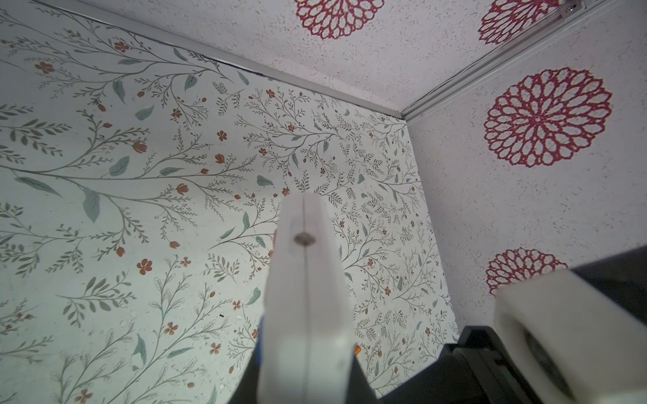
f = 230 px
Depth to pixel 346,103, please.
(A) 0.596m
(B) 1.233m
A
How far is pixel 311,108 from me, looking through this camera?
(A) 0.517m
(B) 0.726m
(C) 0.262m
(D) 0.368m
A
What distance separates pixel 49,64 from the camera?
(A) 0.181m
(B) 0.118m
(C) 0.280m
C
